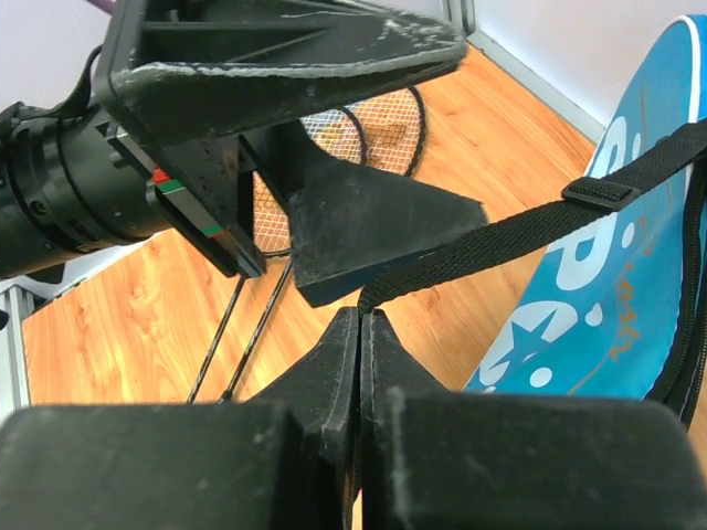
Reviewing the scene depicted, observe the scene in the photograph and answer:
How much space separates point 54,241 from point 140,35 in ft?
0.32

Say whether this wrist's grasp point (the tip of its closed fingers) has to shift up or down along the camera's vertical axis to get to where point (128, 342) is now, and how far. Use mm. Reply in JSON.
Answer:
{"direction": "down", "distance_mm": 76}

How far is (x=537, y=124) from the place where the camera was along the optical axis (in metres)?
0.54

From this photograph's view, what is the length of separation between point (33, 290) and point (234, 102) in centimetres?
71.1

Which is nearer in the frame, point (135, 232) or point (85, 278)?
point (135, 232)

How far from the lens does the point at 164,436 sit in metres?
0.03

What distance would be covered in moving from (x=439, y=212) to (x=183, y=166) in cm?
9.2

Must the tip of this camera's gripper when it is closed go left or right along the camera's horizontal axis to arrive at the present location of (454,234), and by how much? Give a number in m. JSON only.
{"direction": "right", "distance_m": 0.041}

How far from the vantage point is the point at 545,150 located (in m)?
0.52

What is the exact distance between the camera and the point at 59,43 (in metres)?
0.47

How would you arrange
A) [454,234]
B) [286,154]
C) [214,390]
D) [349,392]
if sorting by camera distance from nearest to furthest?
[349,392] → [454,234] → [286,154] → [214,390]

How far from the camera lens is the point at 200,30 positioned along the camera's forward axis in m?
0.12

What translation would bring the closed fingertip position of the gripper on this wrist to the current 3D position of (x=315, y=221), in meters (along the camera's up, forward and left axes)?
(0.035, 0.044, 0.011)

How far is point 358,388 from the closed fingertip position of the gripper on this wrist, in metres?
0.06

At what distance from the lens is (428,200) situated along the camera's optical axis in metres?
0.18

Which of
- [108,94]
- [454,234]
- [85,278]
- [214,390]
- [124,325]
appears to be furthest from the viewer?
[85,278]

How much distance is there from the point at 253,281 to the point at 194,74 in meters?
0.46

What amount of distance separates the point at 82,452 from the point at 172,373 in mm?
542

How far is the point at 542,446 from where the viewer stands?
0.105 feet

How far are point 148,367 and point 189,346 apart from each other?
0.178 feet

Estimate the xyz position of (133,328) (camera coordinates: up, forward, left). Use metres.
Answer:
(-0.077, 0.574, 0.266)

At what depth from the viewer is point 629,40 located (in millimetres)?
428

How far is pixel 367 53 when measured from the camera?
0.12 metres

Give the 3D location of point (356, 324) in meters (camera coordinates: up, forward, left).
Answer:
(-0.016, 0.125, -0.001)

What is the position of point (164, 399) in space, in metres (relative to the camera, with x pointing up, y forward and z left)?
(-0.147, 0.519, 0.207)

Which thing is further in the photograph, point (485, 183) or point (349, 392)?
point (485, 183)

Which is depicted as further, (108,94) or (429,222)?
(429,222)
